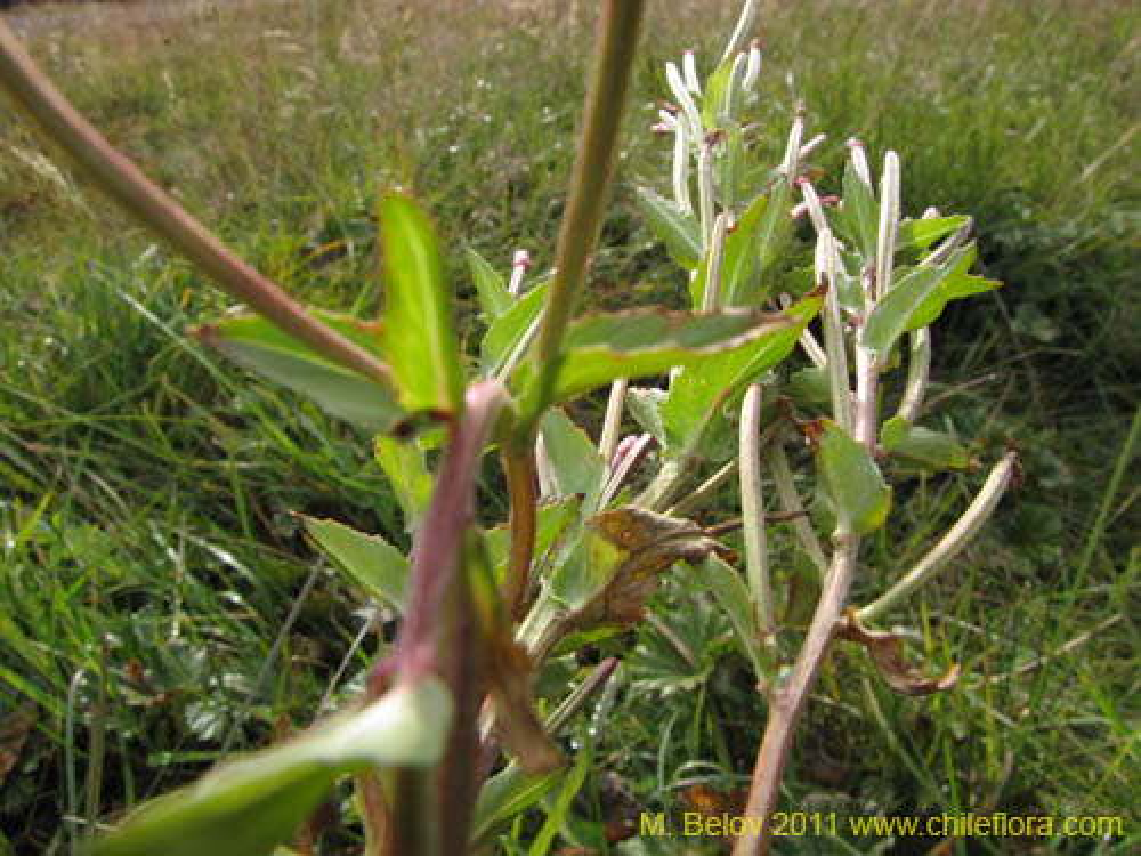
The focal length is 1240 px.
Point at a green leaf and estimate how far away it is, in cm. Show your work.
Pixel: (646, 345)
Edge pixels: (519, 375), (786, 318)
Apparent span = sqrt((786 - 519)^2 + (375 - 318)^2) = 273 px
Physical span: about 3.5 cm
Depth = focal length * physical span / apparent span = 1240 * 3.5 / 273 = 15.9 cm
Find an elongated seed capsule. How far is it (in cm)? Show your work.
Pixel: (834, 332)
Edge pixels: (824, 229), (845, 430)
Apparent span = sqrt((845 - 824)^2 + (430 - 229)^2) = 202 px
Physical span: about 4.2 cm
Depth = focal length * physical span / apparent span = 1240 * 4.2 / 202 = 25.8 cm
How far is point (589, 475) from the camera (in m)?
0.223
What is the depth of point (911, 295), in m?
0.244
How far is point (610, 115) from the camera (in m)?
0.146
